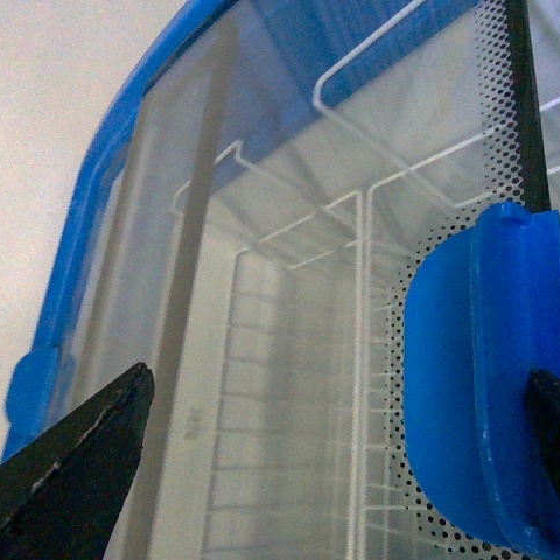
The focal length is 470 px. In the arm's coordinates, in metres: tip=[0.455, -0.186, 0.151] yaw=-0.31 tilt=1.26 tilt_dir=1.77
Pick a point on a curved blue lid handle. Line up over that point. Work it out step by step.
Curved blue lid handle: pixel (471, 386)
Going straight down, the gripper lands at: (421, 401)
Error right in the picture ≈ 0.015 m
Error up in the picture ≈ 0.000 m
Picture right, in the arm's axes = (cos(yaw), sin(yaw)) = (cos(-0.31), sin(-0.31)) = (0.952, -0.305)
Picture up, in the arm's axes = (-sin(yaw), cos(yaw)) = (0.305, 0.952)
Move = error right × picture right + error up × picture up = 0.015 × (0.952, -0.305) + 0.000 × (0.305, 0.952) = (0.014, -0.005) m
New position = tip + move = (0.455, -0.186) + (0.014, -0.005) = (0.469, -0.191) m
Distance to move = √(0.014² + (-0.005)²) = 0.015 m
Lined up already (within 0.02 m)? 0.015 < 0.02, so yes
